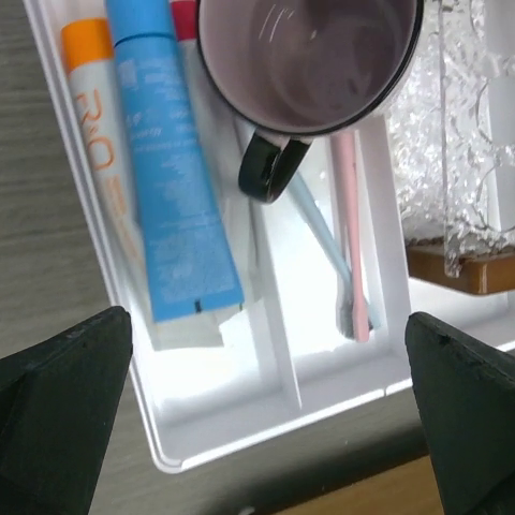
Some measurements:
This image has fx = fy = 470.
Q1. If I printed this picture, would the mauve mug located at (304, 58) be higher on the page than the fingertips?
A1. Yes.

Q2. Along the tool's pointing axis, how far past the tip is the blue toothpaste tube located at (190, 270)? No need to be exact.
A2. That'd be 6 centimetres.

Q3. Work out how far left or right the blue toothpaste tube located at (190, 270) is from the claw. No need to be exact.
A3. Maybe 4 centimetres left.

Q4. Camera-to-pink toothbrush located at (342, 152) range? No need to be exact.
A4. Somewhere near 27 centimetres.

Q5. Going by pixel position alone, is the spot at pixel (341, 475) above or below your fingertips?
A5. The spot at pixel (341, 475) appears below the fingertips in the photo.

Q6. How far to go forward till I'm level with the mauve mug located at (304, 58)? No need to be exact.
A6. Looks like 17 centimetres.

